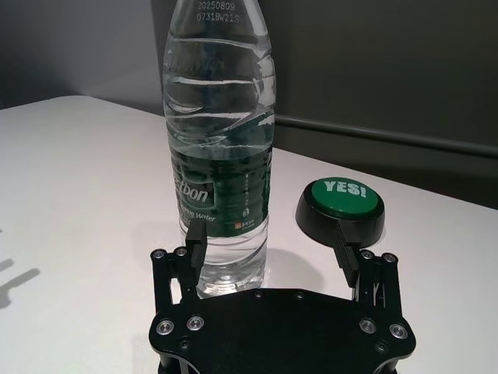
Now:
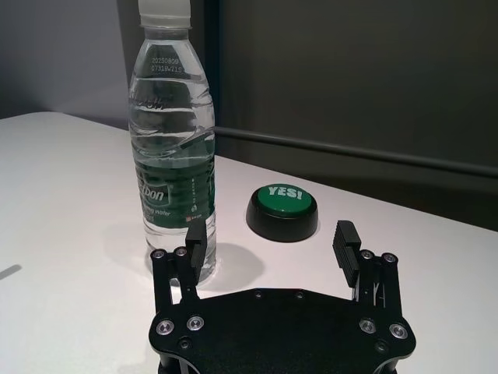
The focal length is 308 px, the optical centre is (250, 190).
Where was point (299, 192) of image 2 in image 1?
[363, 188]
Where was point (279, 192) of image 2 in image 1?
[338, 188]
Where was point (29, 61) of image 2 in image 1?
[58, 43]
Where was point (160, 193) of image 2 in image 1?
[203, 192]
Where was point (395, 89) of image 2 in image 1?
[457, 65]
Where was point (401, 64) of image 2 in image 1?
[467, 35]
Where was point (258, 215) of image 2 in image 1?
[312, 215]
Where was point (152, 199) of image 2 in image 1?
[192, 200]
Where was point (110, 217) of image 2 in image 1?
[140, 213]
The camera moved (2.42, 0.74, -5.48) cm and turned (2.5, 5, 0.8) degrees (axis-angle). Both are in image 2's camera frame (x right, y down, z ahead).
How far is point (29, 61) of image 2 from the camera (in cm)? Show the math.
Same point in image 1: (58, 43)
Lens distortion: small
Without the rotation = (58, 43) rotated by (-2.5, -5, -0.8) degrees = (21, 54)
Parallax in x = 21 - 29 = -8 px, too small to triangulate
Depth by eye ~ 67.6 cm
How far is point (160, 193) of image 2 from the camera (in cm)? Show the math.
Same point in image 1: (203, 192)
Lens distortion: small
Without the rotation = (203, 192) rotated by (-2.5, -5, -0.8) degrees = (175, 206)
Parallax in x = 175 - 160 = 15 px
Pixels from centre = 175 - 250 = -75 px
Depth = (focal length * move right - pixels from centre * move ahead) / parallax = (308 * 2.42 - (-75) * (-5.48)) / 15 = (745.36 - 411) / 15 = 334.36 / 15 = 22.3 cm
